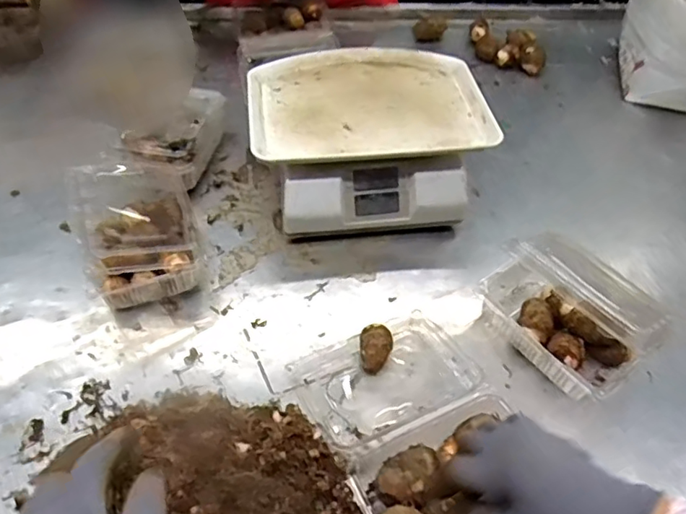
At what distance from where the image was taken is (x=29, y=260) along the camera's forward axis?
671 millimetres

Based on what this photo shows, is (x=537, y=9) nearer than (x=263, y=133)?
No

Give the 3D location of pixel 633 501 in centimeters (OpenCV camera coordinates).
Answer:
(19.0, 16.0, 36.5)

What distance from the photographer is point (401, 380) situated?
57.9cm

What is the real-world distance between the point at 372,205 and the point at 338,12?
535 millimetres

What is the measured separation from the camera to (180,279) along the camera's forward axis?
2.052ft

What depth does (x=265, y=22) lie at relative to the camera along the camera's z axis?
102.4 cm

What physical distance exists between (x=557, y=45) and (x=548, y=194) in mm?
443

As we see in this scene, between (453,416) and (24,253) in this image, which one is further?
(24,253)

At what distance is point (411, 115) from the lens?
71.2cm

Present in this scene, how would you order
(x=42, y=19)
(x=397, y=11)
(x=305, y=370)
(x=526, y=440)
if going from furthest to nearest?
(x=397, y=11), (x=42, y=19), (x=305, y=370), (x=526, y=440)

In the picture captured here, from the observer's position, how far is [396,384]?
0.57m

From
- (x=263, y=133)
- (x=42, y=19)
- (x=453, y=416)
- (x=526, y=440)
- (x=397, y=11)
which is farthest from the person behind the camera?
(x=397, y=11)

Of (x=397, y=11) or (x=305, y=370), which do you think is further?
(x=397, y=11)

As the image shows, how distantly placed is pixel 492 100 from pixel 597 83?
0.22 metres

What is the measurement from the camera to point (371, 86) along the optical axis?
2.471ft

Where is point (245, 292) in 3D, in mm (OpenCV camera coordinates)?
(-115, 41, 661)

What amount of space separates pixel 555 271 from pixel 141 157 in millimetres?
518

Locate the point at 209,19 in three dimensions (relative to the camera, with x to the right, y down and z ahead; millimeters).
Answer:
(-266, -473, 1115)

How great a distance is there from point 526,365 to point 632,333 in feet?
0.42

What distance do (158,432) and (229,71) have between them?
0.67 m

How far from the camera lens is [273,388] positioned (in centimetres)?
57.9

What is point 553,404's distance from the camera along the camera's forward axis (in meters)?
0.59
